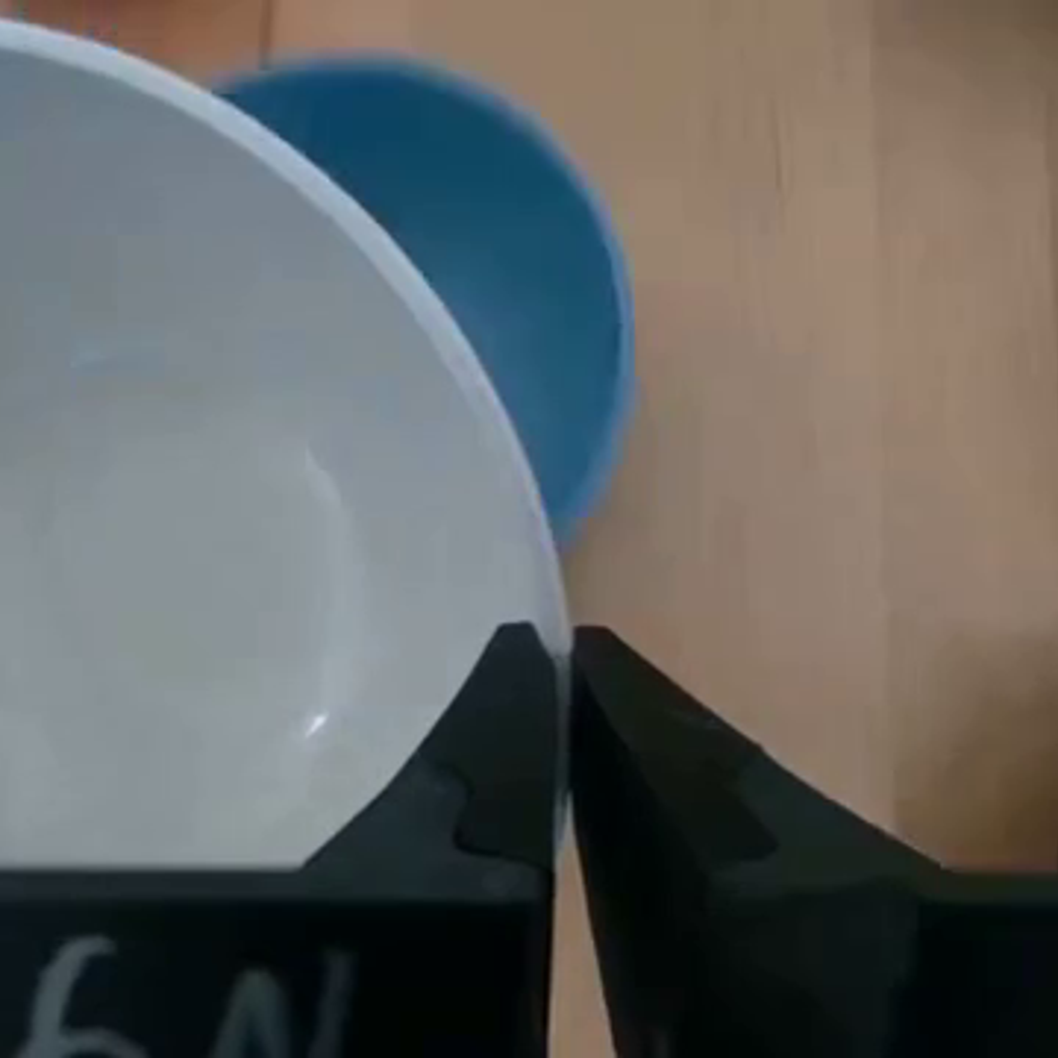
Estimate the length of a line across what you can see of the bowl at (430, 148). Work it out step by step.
True size ≈ 11.7 cm
Edges: (343, 55), (625, 428)
Apparent size = √((625 - 343)² + (428 - 55)²) = 468 px
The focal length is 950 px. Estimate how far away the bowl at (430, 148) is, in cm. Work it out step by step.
Distance from the camera = focal length × true size / apparent size = 950 × 11.7 / 468 = 23.8 cm
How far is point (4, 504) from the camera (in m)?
0.144
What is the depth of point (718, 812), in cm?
6.6
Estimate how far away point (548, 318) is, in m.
0.249
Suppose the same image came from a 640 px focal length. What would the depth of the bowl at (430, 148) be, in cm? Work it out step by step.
Distance from the camera = focal length × true size / apparent size = 640 × 11.7 / 468 = 16.0 cm
